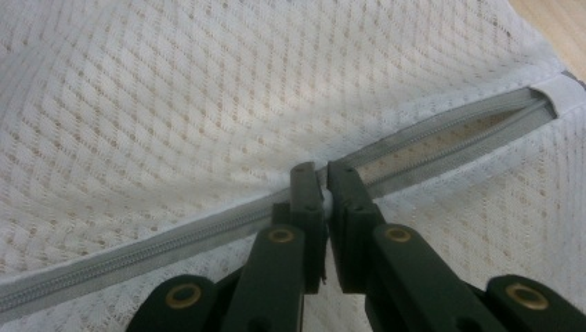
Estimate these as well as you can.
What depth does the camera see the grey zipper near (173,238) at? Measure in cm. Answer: 9.7 cm
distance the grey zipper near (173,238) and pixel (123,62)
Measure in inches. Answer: 3.2 in
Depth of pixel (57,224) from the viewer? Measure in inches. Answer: 3.8 in
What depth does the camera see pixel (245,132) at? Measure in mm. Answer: 118 mm
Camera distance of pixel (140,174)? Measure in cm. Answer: 10.3 cm
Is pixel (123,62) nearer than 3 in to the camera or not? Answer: no
